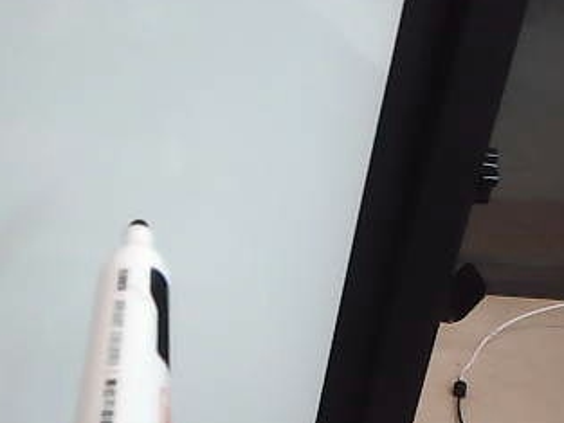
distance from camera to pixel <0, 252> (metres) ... 0.31
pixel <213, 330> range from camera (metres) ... 0.34
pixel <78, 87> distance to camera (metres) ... 0.29
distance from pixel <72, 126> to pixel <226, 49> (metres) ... 0.06
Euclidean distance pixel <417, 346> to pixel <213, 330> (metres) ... 0.08
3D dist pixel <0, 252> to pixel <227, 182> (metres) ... 0.09
